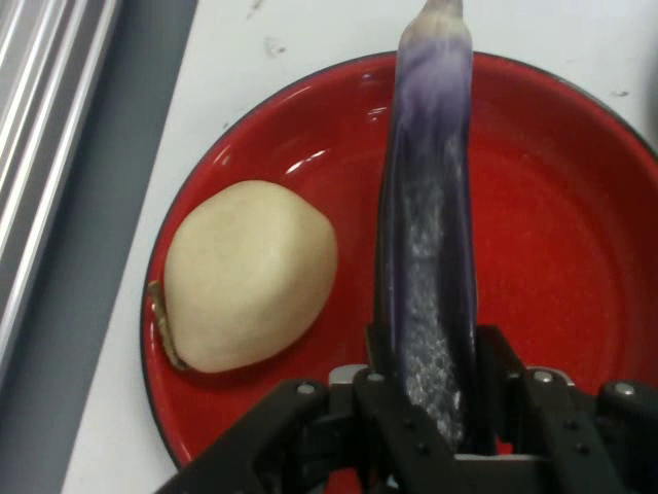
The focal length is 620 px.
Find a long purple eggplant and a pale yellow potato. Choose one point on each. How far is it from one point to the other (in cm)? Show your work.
Long purple eggplant: at (432, 215), depth ≈ 18.4 cm
Pale yellow potato: at (250, 274), depth ≈ 25.2 cm
Gap in the image plane ≈ 6.6 cm
Depth gap = 25.2 - 18.4 = 6.8 cm
Distance = √(gap in the image plane² + depth gap²) = √(6.6² + 6.8²) = 9.5 cm
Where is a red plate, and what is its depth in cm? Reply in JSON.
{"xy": [577, 237], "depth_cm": 28.6}
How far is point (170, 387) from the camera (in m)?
0.280
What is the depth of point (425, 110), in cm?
19.1
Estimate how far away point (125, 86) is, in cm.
38.9
